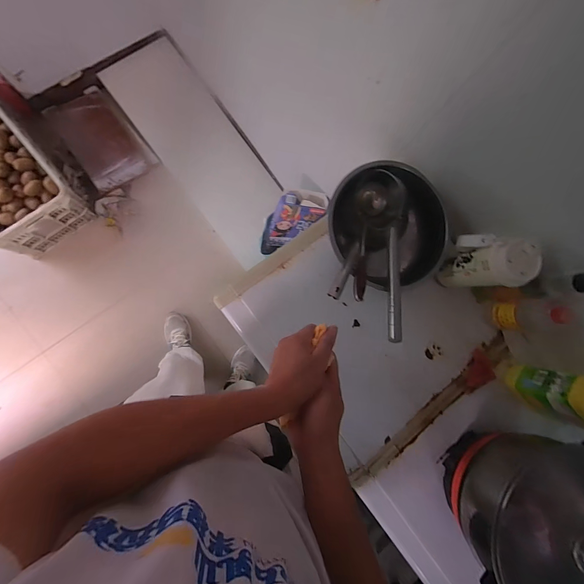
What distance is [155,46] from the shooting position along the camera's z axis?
1.443 m

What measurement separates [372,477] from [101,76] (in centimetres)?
196.0

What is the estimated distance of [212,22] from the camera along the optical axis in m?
1.345

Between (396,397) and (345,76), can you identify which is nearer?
(396,397)

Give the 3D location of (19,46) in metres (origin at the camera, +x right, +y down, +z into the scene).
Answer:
(-1.092, -0.981, 1.186)

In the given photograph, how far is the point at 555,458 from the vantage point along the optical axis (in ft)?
1.910

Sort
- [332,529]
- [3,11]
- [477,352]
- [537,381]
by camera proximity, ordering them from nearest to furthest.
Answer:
[332,529] → [537,381] → [477,352] → [3,11]

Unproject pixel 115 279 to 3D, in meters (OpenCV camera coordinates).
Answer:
(-0.900, -0.066, 1.528)

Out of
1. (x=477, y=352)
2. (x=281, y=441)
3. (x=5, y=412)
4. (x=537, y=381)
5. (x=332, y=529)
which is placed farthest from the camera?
(x=5, y=412)

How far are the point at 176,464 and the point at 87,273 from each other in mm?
1457

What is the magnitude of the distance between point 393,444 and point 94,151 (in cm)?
170.3

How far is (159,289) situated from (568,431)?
5.299 ft

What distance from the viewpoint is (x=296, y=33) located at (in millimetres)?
1267

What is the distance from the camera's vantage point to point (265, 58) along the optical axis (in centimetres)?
137.3

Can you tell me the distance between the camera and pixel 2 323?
135.3 centimetres

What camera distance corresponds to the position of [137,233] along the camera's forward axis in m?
1.520

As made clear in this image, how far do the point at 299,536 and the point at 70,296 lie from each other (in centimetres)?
155.5

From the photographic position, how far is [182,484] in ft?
1.104

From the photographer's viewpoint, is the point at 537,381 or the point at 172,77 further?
the point at 172,77

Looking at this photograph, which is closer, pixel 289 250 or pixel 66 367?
pixel 289 250

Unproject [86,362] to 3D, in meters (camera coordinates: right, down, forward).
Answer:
(-1.012, 0.344, 1.475)

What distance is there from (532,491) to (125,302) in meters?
1.663

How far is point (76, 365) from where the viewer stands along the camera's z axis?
4.780 ft
